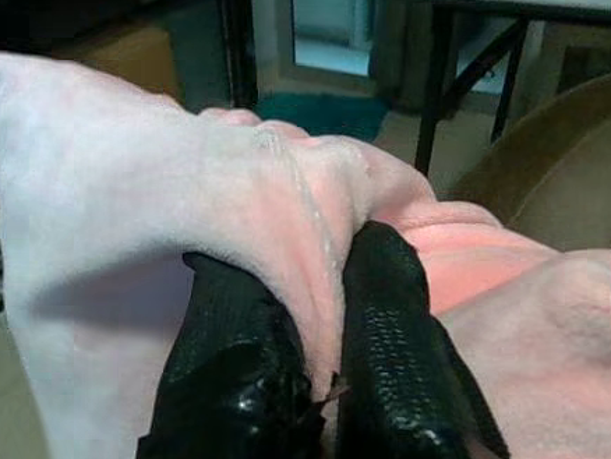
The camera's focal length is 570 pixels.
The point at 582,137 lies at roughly 23.2 in from the camera.
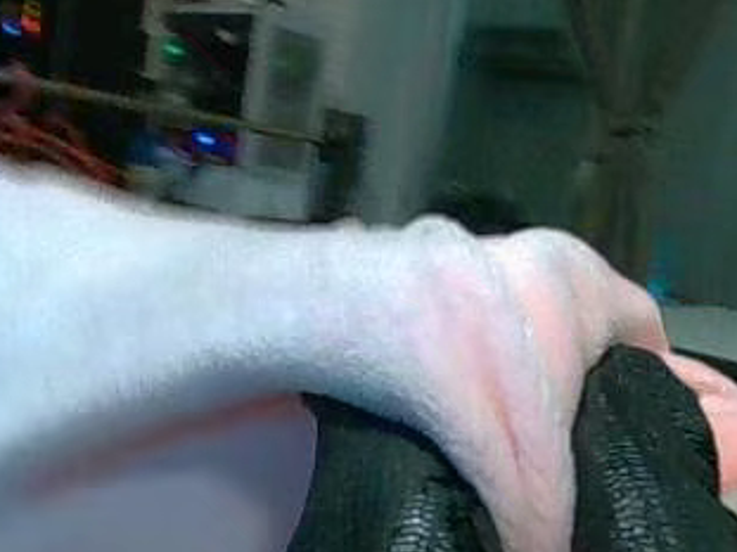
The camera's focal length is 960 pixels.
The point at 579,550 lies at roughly 2.5 in from the camera.
